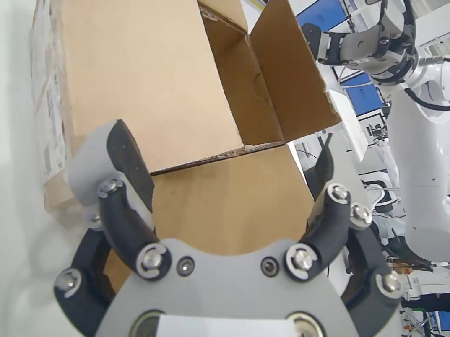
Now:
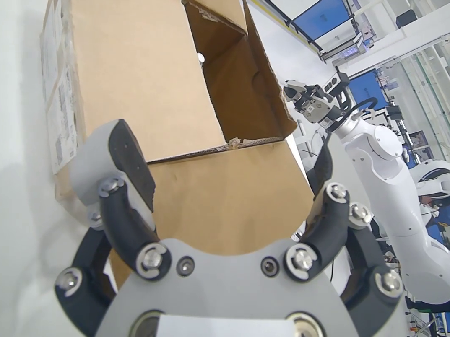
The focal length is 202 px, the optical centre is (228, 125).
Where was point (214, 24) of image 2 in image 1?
[214, 23]
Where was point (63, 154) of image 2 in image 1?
[52, 165]
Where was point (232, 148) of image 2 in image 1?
[234, 155]
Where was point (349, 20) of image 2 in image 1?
[346, 21]
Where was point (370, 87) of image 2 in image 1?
[366, 88]
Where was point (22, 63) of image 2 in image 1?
[10, 62]
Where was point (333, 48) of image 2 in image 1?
hidden
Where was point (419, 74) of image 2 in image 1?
hidden
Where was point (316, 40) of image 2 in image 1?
hidden
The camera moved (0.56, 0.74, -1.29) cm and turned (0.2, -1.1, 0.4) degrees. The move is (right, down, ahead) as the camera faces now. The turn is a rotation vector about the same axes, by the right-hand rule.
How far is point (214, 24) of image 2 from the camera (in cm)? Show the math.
Match in image 1: (214, 23)
Lens distortion: small
With the camera's turn undone = (214, 23) rotated by (-0.2, 1.1, -0.4) degrees = (217, 24)
Parallax in x = 217 - 214 = 3 px, too small to triangulate
Depth by eye ≈ 35.5 cm
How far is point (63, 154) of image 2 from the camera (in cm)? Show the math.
Match in image 1: (52, 165)
Lens distortion: too large to triangulate
Depth by eye ≈ 17.8 cm
